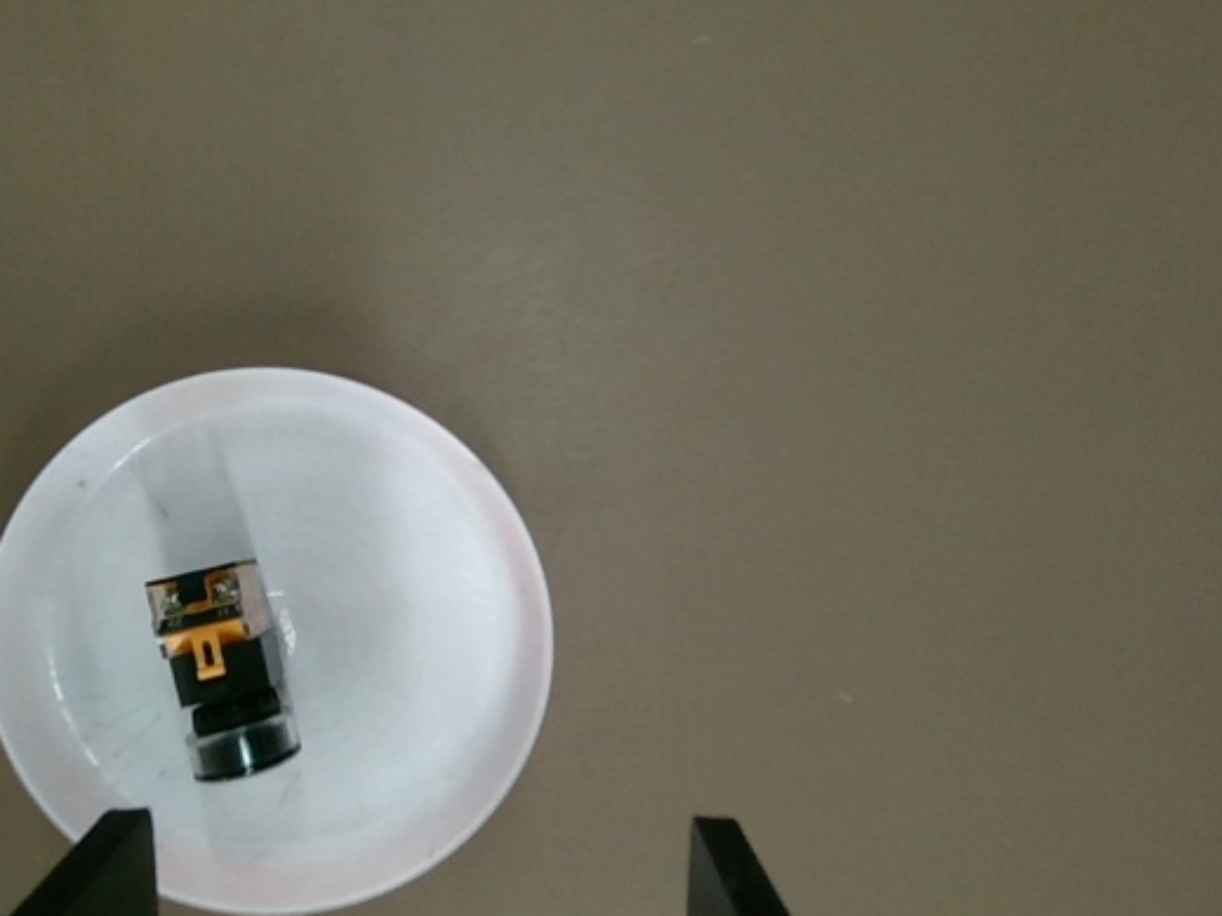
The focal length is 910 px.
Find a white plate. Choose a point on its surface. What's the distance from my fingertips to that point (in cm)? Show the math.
Where the fingertips would meet: pixel (430, 839), depth ≈ 16.4 cm
White plate: pixel (394, 549), depth ≈ 31.2 cm
Ahead = object depth − fingertip depth = 31.2 − 16.4 = 14.8 cm
Right of the fingertips ≈ -2.2 cm
Down from the fingertips ≈ -4.5 cm
Straight-line distance = √(ahead² + right² + down²) = √(14.8² + (-2.2)² + (-4.5)²) = 15.6 cm
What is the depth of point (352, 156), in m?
0.301
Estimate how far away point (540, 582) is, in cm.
30.8
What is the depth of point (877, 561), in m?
0.333
